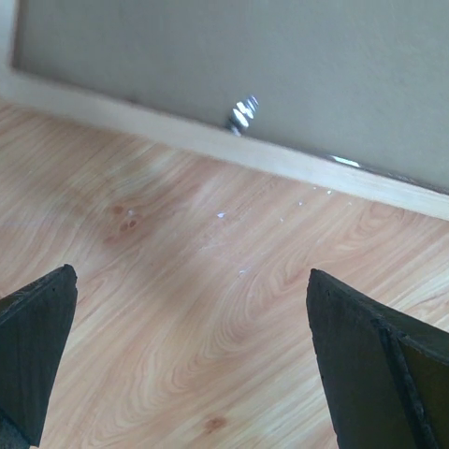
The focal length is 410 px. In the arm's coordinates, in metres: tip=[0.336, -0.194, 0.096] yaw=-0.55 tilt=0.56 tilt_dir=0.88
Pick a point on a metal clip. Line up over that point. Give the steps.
Metal clip: at (242, 114)
Where the gripper would land: (176, 208)
Error right in the picture ≈ 0.035 m
Error up in the picture ≈ 0.052 m
Picture right, in the arm's axes = (cos(yaw), sin(yaw)) = (cos(-0.55), sin(-0.55)) = (0.853, -0.523)
Picture up, in the arm's axes = (-sin(yaw), cos(yaw)) = (0.523, 0.853)
Move = error right · picture right + error up · picture up = 0.035 · (0.853, -0.523) + 0.052 · (0.523, 0.853) = (0.057, 0.026) m
Target = tip + move = (0.336, -0.194) + (0.057, 0.026) = (0.393, -0.168) m
Length of the move = √(0.057² + 0.026²) = 0.063 m
Lined up before the move (within 0.02 m)? 0.063 ≥ 0.02, so no
